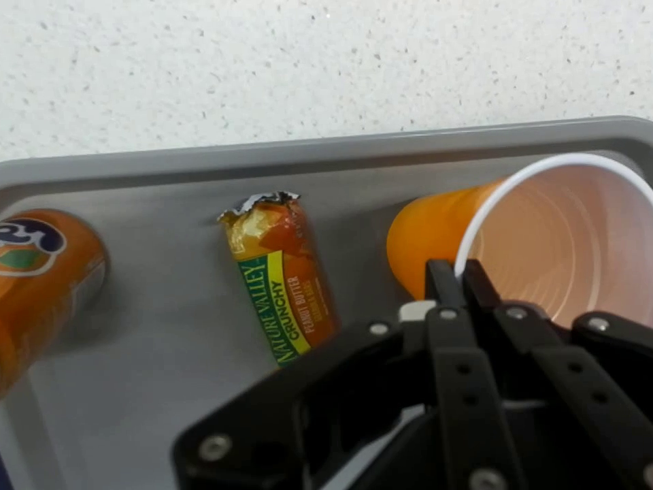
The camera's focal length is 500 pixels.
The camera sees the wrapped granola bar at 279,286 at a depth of 26 centimetres.
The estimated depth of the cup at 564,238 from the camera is 21 centimetres.
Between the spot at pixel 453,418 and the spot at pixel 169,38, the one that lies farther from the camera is the spot at pixel 169,38.
